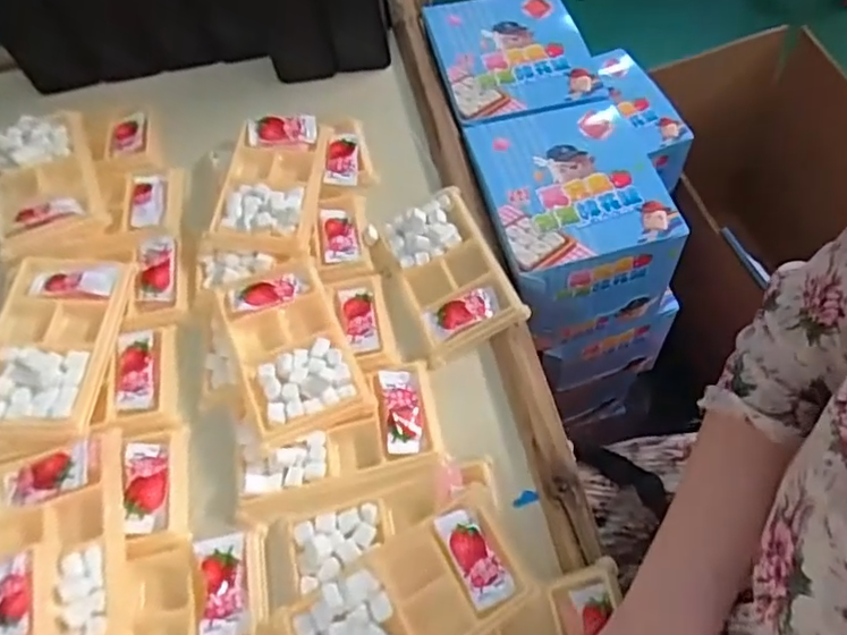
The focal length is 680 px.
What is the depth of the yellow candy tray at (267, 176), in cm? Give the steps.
Edge pixels: (282, 115), (261, 247)
Physical size ≈ 11.1 cm
Size in the image = √((282 - 261)² + (247 - 115)²) = 134 px
Distance from the camera = focal length · physical size / size in the image = 680 · 11.1 / 134 = 56.3 cm
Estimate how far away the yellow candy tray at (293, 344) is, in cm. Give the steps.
Edge pixels: (266, 274), (328, 428)
Physical size ≈ 11.8 cm
Size in the image = √((328 - 266)² + (428 - 274)²) = 166 px
Distance from the camera = focal length · physical size / size in the image = 680 · 11.8 / 166 = 48.3 cm
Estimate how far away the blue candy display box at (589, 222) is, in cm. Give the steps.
Edge pixels: (547, 111), (621, 313)
Physical size ≈ 19.4 cm
Size in the image = √((621 - 547)² + (313 - 111)²) = 215 px
Distance from the camera = focal length · physical size / size in the image = 680 · 19.4 / 215 = 61.4 cm
